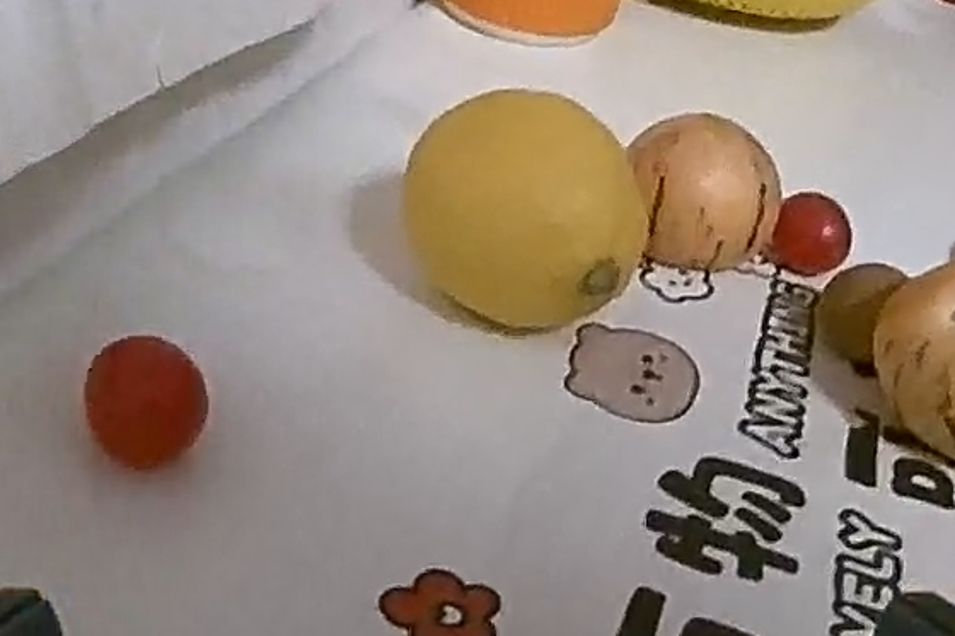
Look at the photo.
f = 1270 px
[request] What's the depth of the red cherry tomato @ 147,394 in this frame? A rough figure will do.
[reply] about 9 in
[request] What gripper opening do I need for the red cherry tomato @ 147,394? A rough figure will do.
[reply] about 1 in
